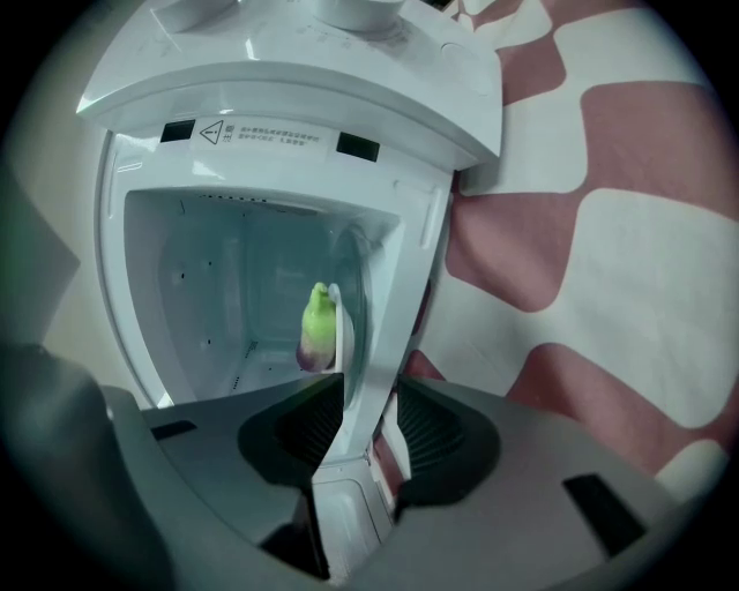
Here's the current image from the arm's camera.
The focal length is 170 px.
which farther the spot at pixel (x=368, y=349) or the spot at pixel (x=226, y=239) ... The spot at pixel (x=226, y=239).
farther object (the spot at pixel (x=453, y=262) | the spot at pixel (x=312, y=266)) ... The spot at pixel (x=312, y=266).
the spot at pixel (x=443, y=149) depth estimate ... 8 centimeters.
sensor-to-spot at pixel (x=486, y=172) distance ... 9 centimeters.
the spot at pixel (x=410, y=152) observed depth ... 8 centimeters.
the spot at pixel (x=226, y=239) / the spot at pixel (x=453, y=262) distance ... 32 centimeters.
